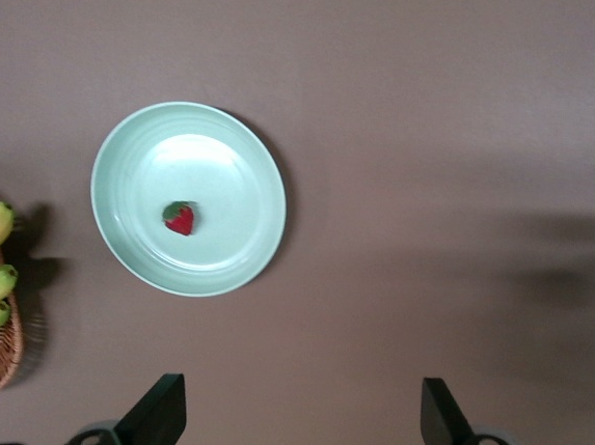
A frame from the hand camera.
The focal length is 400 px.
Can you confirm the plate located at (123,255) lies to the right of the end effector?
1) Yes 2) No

2) No

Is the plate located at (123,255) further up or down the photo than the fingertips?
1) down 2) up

2) up

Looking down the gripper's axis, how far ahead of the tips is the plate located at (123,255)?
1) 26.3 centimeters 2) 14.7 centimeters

1) 26.3 centimeters

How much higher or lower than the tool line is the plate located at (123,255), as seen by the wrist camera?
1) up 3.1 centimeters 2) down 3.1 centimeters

1) up 3.1 centimeters

